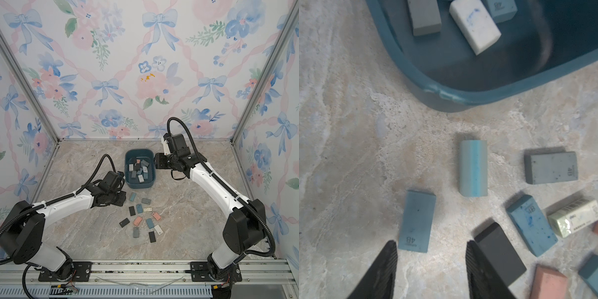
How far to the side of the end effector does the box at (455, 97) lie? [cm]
1.1 cm right

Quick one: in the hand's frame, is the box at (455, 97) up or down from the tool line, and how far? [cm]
7.3 cm up

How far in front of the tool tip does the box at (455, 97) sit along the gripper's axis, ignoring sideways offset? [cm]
2.3 cm

